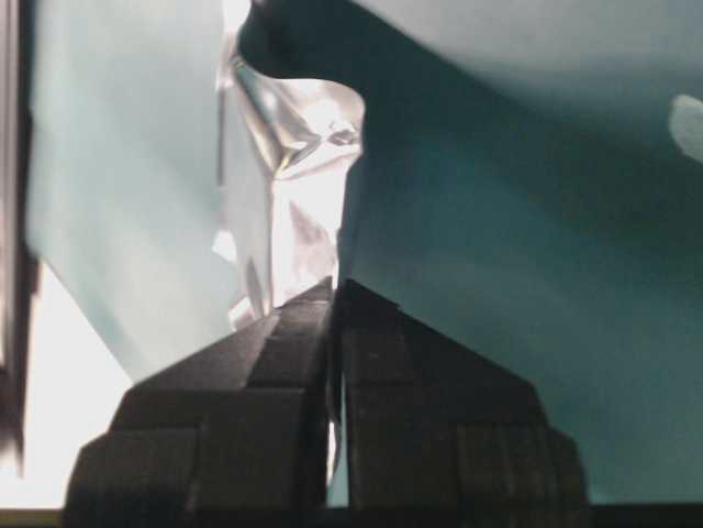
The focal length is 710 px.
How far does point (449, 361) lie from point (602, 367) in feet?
0.387

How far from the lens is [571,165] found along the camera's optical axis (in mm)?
187

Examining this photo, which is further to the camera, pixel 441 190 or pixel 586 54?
pixel 441 190

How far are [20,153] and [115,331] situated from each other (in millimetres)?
129

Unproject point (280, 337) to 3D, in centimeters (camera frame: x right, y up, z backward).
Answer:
(-1.0, -1.0, -11.3)

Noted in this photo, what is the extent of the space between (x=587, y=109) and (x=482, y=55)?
3.5 cm

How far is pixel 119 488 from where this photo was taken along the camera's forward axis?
0.256 ft

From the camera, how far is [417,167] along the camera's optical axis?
0.223 meters

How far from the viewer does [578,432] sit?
0.216m

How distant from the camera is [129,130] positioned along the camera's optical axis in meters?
0.362

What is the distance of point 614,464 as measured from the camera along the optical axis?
0.688 feet

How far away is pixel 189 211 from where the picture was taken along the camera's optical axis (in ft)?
1.122

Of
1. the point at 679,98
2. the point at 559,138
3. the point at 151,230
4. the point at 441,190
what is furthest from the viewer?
the point at 151,230

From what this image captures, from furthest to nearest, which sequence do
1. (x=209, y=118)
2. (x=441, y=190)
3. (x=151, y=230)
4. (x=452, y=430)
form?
(x=151, y=230) → (x=209, y=118) → (x=441, y=190) → (x=452, y=430)

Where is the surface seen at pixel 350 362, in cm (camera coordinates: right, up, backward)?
(0.1, -1.3, -10.4)

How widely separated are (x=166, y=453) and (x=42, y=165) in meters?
0.420

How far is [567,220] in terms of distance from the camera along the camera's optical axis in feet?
0.631

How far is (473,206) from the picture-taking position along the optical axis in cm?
21.2

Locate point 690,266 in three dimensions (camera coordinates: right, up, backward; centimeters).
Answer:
(8.5, 0.2, -17.6)

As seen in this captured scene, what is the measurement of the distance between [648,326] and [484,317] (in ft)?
0.168

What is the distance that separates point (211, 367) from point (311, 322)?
26 mm

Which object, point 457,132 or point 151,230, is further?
point 151,230
